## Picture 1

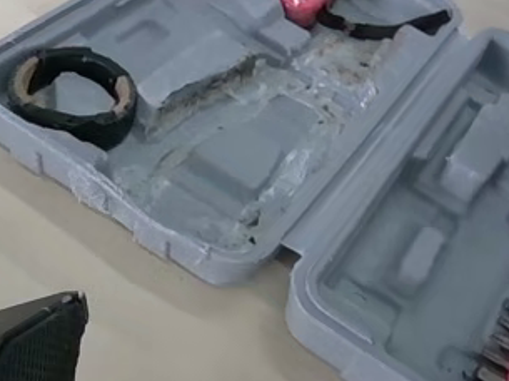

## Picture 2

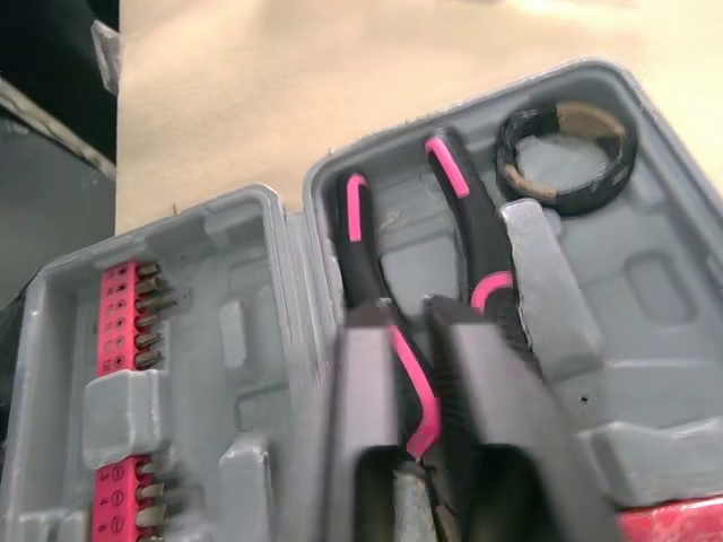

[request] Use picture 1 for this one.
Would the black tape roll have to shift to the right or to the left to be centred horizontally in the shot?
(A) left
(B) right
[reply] (B)
